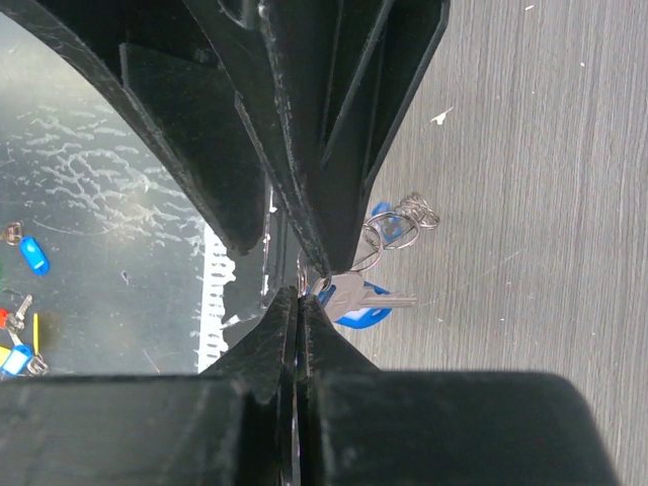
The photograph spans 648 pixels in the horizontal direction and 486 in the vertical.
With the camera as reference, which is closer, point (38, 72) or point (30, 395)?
point (30, 395)

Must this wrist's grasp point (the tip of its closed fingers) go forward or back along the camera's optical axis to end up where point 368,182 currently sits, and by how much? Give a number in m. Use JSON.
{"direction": "back", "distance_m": 0.023}

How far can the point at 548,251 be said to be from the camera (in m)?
0.406

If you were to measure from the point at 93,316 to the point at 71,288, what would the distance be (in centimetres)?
4.3

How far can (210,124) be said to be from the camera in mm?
133

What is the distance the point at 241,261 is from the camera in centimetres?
45.5

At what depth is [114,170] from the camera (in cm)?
47.5

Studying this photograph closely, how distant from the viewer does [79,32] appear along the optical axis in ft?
0.331

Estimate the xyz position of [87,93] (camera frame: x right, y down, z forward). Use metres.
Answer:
(-0.264, -0.167, 0.477)

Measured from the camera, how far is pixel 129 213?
0.474 m

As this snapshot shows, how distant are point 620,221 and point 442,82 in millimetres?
201

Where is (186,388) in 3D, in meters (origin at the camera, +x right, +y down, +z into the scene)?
(-0.011, 0.011, 0.034)

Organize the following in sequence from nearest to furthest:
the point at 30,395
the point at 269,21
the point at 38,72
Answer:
the point at 30,395 < the point at 269,21 < the point at 38,72

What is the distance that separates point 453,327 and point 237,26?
1.280 ft

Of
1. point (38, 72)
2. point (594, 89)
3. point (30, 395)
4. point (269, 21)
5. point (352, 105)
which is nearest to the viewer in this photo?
point (30, 395)

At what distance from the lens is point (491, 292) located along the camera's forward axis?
1.364 feet

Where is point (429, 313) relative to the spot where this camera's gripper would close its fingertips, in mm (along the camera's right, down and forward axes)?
(111, 48, 277)

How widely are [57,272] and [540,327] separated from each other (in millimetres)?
518

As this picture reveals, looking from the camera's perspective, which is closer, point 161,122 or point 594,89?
point 161,122

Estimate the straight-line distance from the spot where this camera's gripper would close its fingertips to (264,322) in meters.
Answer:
0.039

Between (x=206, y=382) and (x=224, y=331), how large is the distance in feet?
1.463

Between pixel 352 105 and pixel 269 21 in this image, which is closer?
pixel 269 21

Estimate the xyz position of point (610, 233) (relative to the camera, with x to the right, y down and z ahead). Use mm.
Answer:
(254, -8, 397)

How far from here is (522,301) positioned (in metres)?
0.411

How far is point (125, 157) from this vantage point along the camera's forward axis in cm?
47.2

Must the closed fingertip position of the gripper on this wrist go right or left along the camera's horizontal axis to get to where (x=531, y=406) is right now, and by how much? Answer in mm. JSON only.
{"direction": "right", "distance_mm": 25}

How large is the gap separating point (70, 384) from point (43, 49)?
0.591 m
